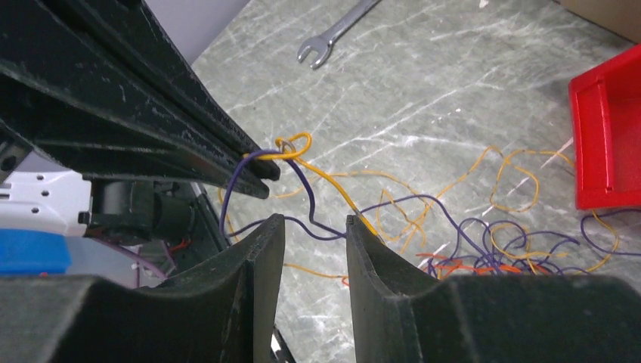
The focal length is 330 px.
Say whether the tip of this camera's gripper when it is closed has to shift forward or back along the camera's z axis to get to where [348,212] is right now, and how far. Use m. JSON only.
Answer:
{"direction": "forward", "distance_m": 0.238}

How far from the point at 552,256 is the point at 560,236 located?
0.020 m

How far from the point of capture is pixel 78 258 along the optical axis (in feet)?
1.905

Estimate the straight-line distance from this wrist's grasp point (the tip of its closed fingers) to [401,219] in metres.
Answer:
0.229

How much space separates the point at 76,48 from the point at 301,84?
39.7cm

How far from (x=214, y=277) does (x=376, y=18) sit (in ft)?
1.462

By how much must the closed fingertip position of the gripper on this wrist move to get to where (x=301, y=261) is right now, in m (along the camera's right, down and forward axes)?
(-0.024, 0.080, 0.248)

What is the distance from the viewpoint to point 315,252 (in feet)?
1.288

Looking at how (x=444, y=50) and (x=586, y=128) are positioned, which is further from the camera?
(x=444, y=50)

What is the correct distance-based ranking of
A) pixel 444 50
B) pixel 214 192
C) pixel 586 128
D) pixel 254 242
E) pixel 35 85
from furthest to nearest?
pixel 214 192 → pixel 444 50 → pixel 586 128 → pixel 254 242 → pixel 35 85

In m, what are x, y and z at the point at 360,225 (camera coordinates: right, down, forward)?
(0.013, 0.017, 0.125)

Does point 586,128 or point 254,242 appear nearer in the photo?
point 254,242

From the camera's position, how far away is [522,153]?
1.065 ft

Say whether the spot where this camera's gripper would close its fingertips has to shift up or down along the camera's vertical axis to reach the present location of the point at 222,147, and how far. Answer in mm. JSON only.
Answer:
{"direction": "up", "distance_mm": 30}

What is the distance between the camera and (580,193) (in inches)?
10.62

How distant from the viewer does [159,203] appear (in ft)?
1.401

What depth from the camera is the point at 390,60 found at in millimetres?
415

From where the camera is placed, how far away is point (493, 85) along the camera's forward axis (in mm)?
353

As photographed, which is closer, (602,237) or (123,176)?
(123,176)

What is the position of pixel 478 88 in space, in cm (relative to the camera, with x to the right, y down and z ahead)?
(16.8, -10.1, 35.9)

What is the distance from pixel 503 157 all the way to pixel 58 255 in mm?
718

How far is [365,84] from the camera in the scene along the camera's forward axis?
42.1cm

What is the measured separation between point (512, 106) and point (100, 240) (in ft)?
1.576

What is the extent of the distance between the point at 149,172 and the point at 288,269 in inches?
11.59

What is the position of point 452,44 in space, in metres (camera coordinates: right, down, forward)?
(0.149, -0.159, 0.385)

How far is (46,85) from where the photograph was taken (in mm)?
78

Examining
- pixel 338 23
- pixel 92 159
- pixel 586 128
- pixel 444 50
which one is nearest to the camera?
pixel 92 159
